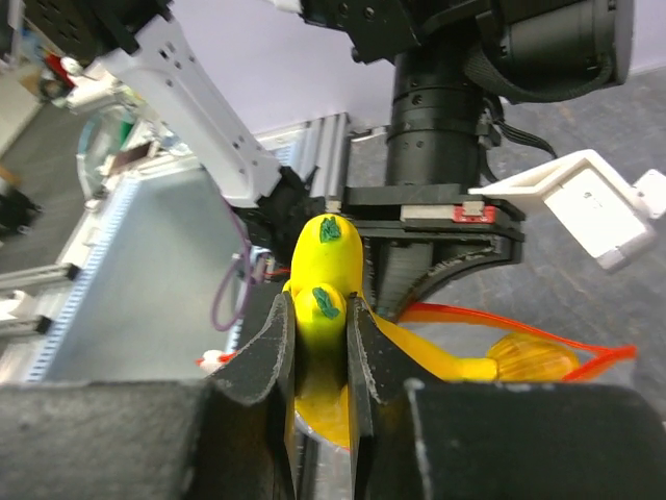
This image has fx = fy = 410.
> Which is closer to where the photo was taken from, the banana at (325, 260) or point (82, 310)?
The banana at (325, 260).
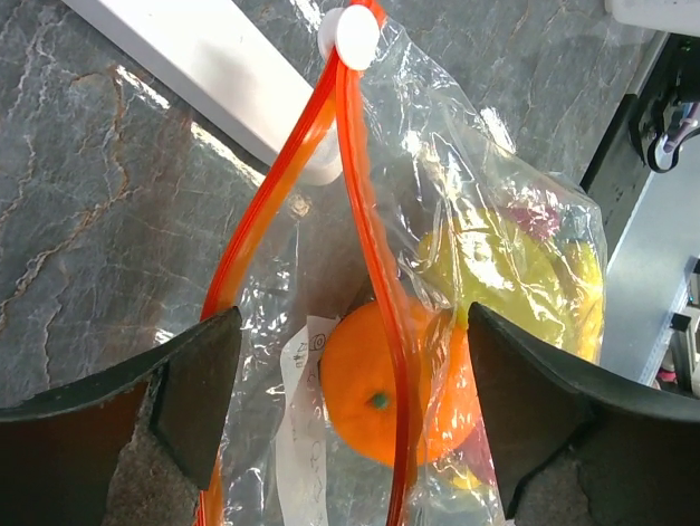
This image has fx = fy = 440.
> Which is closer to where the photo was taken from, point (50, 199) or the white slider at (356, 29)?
The white slider at (356, 29).
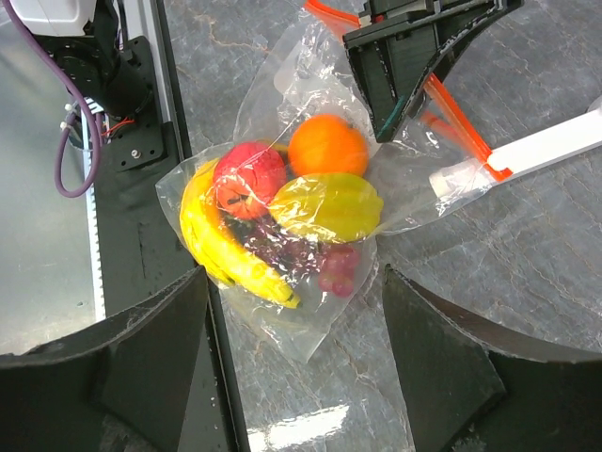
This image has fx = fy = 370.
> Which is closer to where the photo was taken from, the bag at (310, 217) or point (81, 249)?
The bag at (310, 217).
